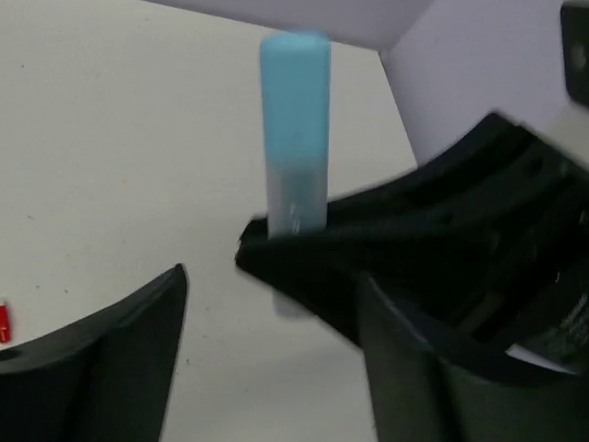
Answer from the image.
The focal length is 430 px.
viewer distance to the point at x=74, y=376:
71 millimetres
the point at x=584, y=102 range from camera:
165 millimetres
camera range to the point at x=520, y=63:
651 millimetres
